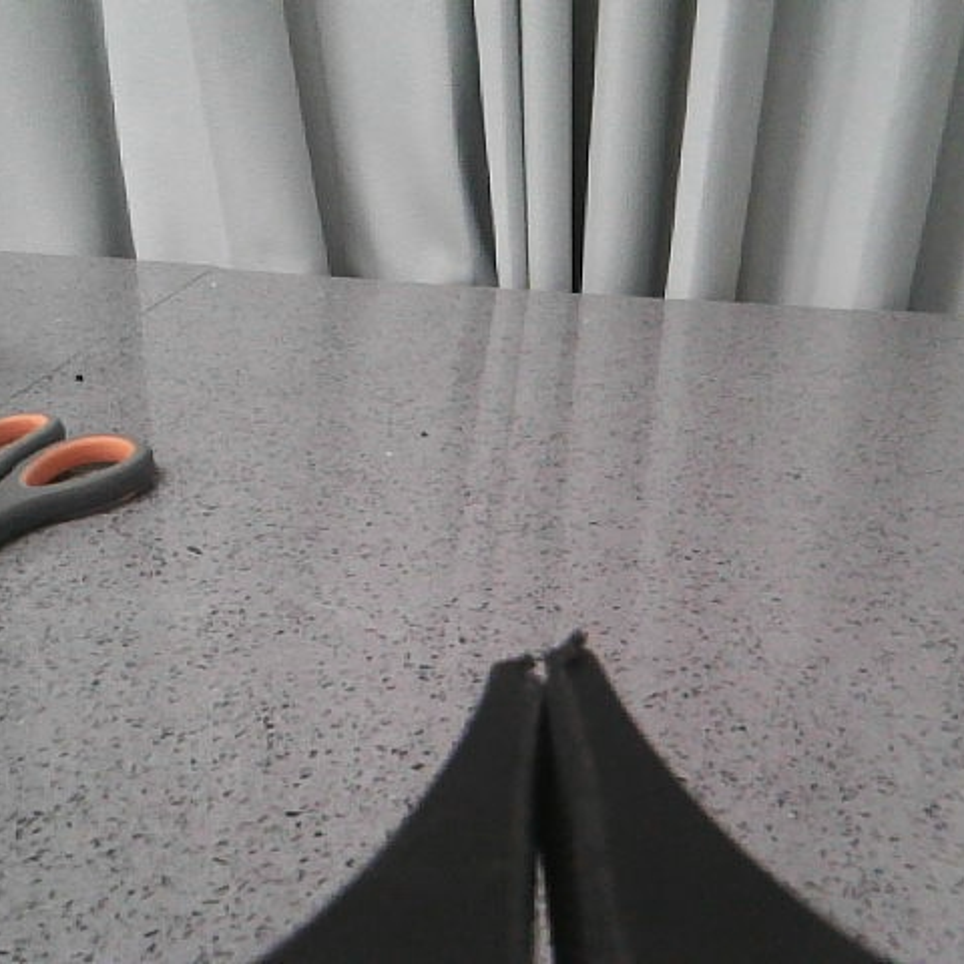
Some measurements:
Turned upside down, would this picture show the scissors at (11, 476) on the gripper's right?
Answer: yes
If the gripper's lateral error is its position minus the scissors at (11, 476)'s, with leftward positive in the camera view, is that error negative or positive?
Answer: negative
